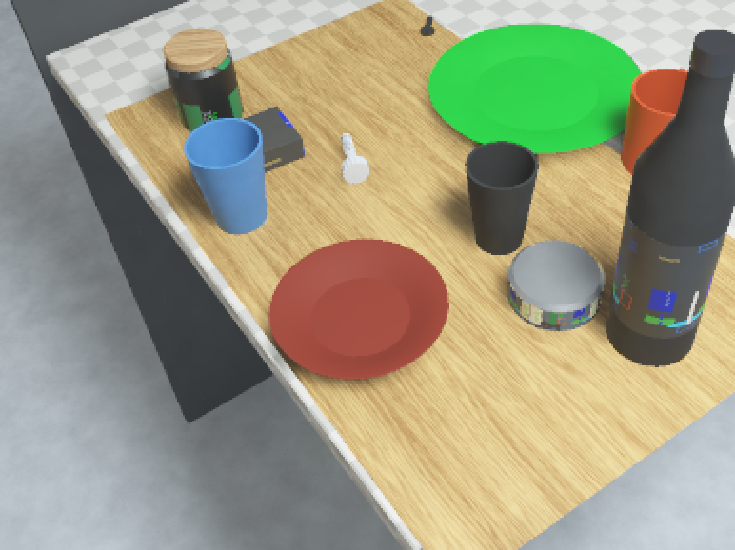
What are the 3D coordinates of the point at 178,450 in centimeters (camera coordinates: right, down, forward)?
(-36.7, 33.9, 176.0)

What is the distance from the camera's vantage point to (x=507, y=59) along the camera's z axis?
1.056 m

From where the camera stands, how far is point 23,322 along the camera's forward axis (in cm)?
200.9

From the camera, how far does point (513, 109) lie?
3.257 ft

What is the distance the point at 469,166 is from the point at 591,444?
0.267 metres

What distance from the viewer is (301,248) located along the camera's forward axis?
0.881 m

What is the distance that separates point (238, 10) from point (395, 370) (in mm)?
643

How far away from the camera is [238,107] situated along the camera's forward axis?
1007mm

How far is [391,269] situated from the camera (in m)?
0.840

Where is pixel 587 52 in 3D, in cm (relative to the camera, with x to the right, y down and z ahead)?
(26.2, -26.6, 104.2)

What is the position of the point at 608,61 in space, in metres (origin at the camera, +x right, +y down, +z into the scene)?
(0.283, -0.250, 1.025)

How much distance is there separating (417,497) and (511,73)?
55.0 centimetres

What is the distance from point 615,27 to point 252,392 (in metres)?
1.072

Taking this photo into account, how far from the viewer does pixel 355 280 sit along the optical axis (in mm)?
842

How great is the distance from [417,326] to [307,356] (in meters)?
0.102

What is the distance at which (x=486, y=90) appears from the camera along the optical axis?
1020 mm

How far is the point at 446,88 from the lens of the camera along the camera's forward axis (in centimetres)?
101.4
